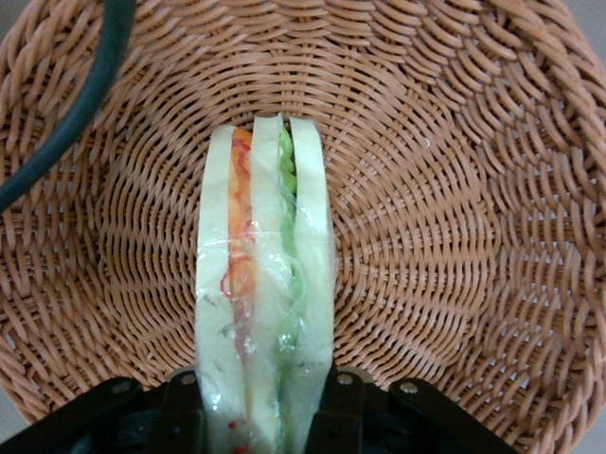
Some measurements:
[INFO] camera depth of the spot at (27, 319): 18.2 cm
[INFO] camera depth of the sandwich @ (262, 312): 11.9 cm
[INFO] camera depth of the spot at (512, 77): 14.4 cm
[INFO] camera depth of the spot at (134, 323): 21.1 cm
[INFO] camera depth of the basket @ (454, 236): 18.4 cm
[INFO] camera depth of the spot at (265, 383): 11.5 cm
